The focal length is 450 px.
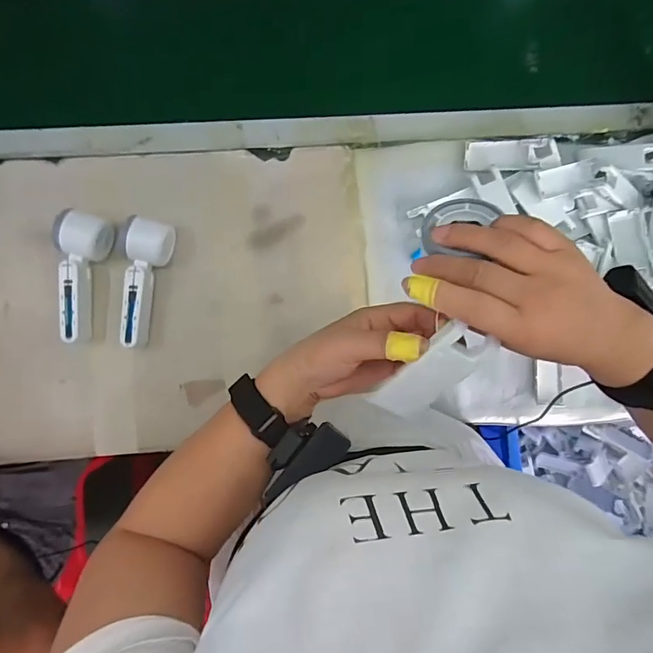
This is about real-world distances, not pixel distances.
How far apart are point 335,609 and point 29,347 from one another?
55.8 centimetres

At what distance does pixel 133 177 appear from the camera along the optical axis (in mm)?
601

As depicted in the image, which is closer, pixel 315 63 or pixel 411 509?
pixel 411 509

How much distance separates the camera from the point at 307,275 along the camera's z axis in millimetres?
617

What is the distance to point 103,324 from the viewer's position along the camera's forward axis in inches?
23.71

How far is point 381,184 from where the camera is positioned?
629 mm

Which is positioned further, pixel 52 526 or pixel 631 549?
pixel 52 526

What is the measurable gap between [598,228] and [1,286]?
802mm

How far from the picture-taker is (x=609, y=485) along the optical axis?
81.7 centimetres

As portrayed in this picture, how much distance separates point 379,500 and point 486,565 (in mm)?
61

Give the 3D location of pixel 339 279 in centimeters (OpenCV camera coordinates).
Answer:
(1.7, -6.5, 61.9)

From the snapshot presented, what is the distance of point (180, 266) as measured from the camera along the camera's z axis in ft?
2.006

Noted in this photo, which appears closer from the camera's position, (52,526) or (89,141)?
(89,141)

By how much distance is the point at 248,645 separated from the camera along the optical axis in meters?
0.201

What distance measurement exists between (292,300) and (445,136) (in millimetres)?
318

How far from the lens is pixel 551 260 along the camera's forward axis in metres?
0.274

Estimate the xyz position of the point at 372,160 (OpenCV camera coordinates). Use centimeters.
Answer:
(6.4, -23.3, 62.9)

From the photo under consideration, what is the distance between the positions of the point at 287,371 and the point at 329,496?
0.120 metres

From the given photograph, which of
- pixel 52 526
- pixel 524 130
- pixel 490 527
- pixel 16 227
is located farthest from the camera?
pixel 52 526

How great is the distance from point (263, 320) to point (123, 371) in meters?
0.197

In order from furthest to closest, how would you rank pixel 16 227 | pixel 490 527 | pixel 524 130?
pixel 524 130
pixel 16 227
pixel 490 527

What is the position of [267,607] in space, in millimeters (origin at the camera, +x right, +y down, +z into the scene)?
(-28, 133, 214)

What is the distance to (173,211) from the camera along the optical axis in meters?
0.607
